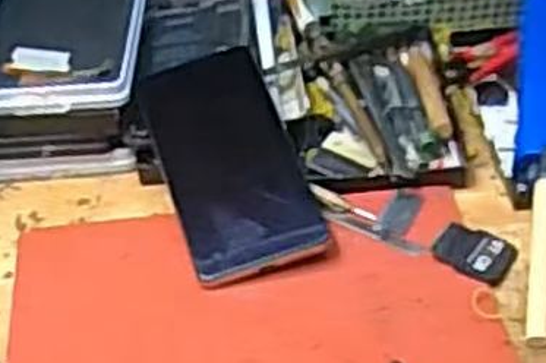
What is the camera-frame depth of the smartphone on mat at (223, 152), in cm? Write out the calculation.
Edges: (196, 59), (270, 272)
Real span across the line of sight ≈ 13.0 cm
Apparent span = sqrt((270 - 196)^2 + (272 - 59)^2) = 225 px
Focal length ≈ 1030 px
Depth = focal length * real span / apparent span = 1030 * 13.0 / 225 = 59.5 cm
